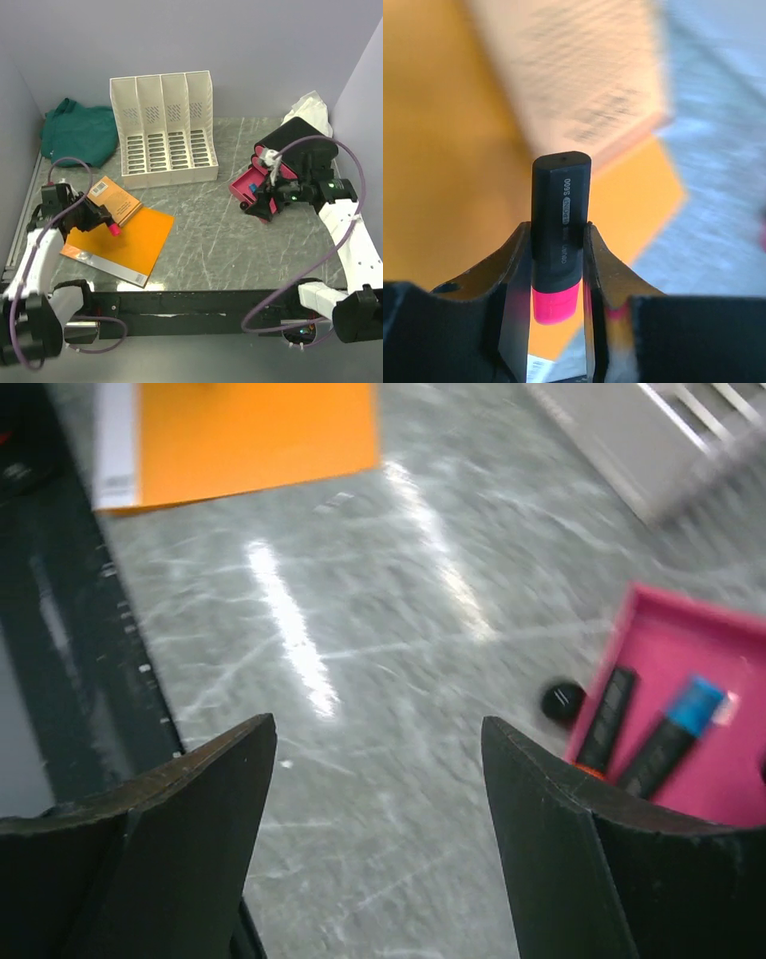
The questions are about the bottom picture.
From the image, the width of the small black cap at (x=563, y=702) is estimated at 0.025 m.
